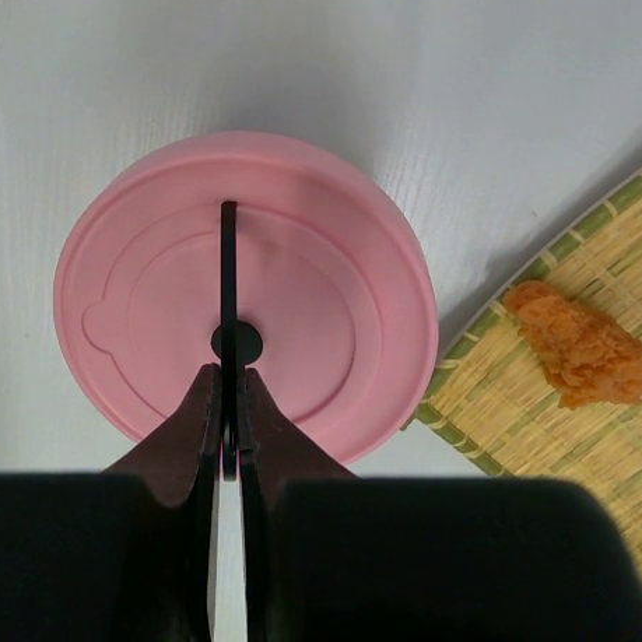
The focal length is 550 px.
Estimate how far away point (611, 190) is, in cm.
23.2
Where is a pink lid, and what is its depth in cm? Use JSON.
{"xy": [141, 319], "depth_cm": 16.8}
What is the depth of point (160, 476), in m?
0.077
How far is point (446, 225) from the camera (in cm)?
24.7
